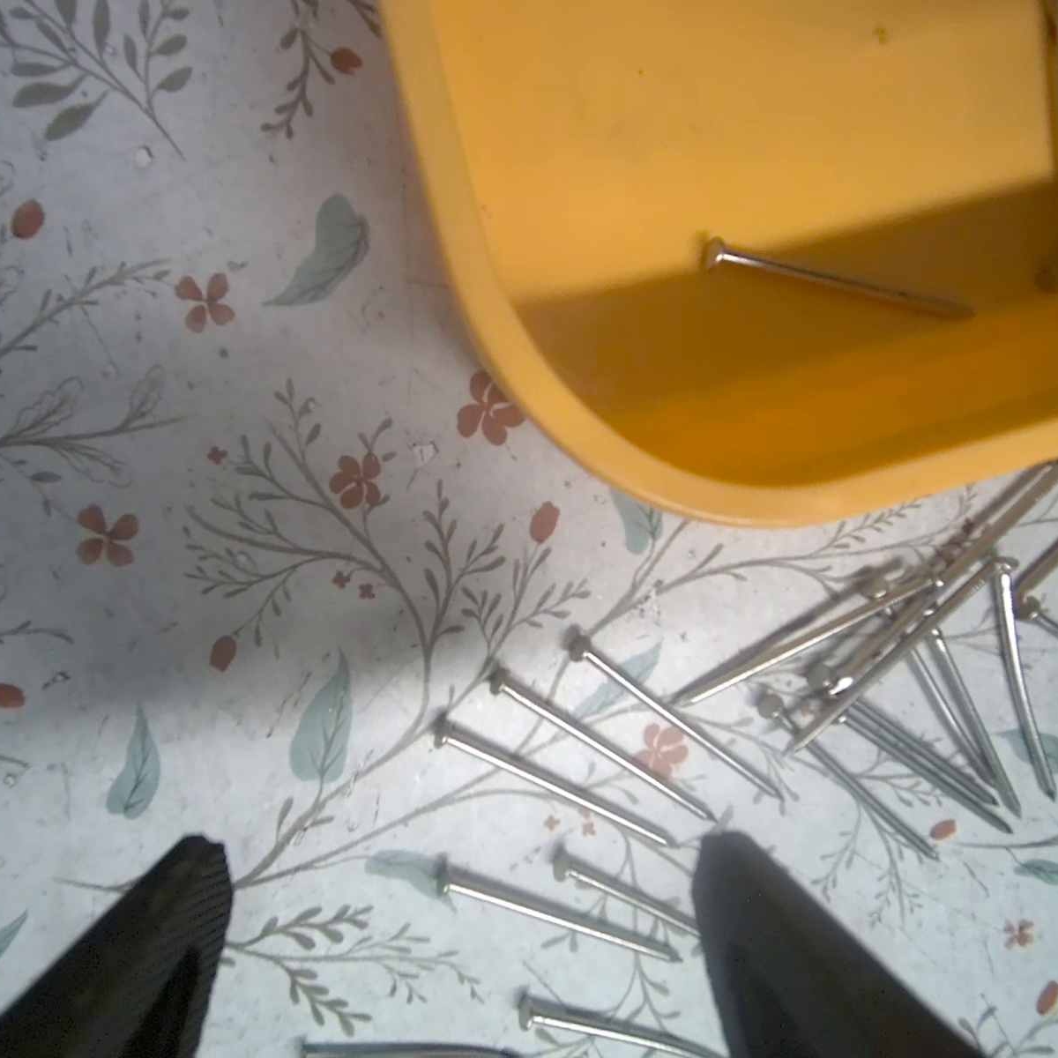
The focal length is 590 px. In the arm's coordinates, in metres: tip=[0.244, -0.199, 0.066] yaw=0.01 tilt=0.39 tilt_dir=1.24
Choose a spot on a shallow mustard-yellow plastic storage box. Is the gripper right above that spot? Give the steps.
Shallow mustard-yellow plastic storage box: pixel (835, 134)
Spot straight below the gripper: (425, 721)
Offset right in the picture ≈ 0.098 m
Offset up in the picture ≈ 0.133 m
Picture right, in the arm's axes = (cos(yaw), sin(yaw)) = (cos(0.01), sin(0.01)) = (1.000, 0.010)
Picture up, in the arm's axes = (-sin(yaw), cos(yaw)) = (-0.010, 1.000)
Move = offset right * picture right + offset up * picture up = 0.098 * (1.000, 0.010) + 0.133 * (-0.010, 1.000) = (0.097, 0.134) m
New position = tip + move = (0.244, -0.199) + (0.097, 0.134) = (0.341, -0.065) m
Distance to move = sqrt(0.097^2 + 0.134^2) = 0.165 m
Lined up (within 0.02 m)? 0.165 >= 0.02, so no
